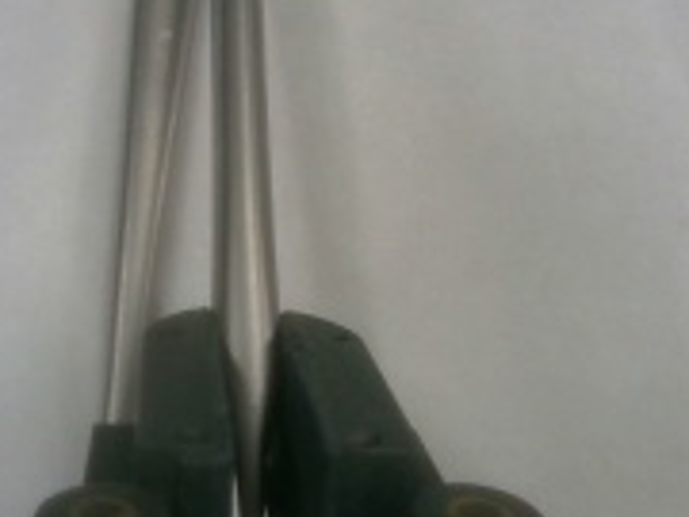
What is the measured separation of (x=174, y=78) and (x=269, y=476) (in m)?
0.088

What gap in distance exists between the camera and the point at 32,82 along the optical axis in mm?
143

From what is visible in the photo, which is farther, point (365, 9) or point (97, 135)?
point (365, 9)

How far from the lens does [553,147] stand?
0.168 m

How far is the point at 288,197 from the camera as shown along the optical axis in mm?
151

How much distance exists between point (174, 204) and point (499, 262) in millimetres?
60

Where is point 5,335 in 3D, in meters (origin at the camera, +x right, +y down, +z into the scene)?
(-0.056, 0.013, 0.131)

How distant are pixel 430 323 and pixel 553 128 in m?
0.045

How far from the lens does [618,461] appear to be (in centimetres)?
15.7

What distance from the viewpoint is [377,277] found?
5.99 inches

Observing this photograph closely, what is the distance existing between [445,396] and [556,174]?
47 mm

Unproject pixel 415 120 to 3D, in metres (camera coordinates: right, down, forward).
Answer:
(0.012, -0.025, 0.161)

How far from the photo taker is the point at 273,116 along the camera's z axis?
0.505 feet

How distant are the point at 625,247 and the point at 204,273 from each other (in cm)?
7.8

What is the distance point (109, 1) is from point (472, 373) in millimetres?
93

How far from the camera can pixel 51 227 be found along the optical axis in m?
0.138

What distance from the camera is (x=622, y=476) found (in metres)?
0.156

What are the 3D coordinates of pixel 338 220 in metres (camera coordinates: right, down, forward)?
(-0.002, -0.007, 0.153)

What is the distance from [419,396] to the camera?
14.9 centimetres

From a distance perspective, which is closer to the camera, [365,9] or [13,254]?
[13,254]
